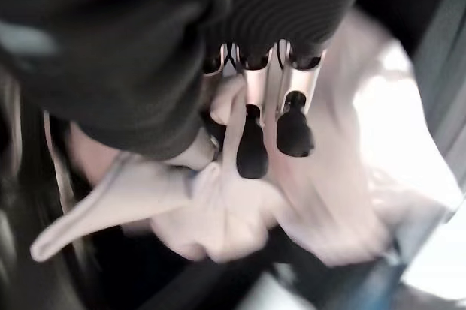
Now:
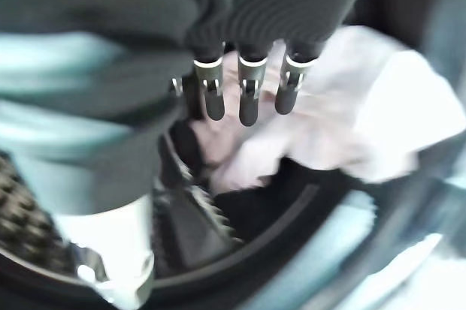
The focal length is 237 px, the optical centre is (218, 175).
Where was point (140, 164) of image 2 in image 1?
moved
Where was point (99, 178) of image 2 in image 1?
moved
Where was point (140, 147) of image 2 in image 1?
moved
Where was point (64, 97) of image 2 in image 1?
moved
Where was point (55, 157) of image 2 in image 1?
moved
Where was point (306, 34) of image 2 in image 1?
on the gripper
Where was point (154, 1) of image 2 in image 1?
on the gripper
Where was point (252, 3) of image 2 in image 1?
on the gripper
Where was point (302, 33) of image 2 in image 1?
on the gripper
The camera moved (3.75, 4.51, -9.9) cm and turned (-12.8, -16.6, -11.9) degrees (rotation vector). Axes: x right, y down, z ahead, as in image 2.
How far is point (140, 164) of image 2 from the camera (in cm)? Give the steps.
Match in image 1: it moved, so can't triangulate
Depth ≈ 6.4 cm
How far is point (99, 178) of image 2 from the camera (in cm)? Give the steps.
Match in image 1: it moved, so can't triangulate
Depth ≈ 5.9 cm
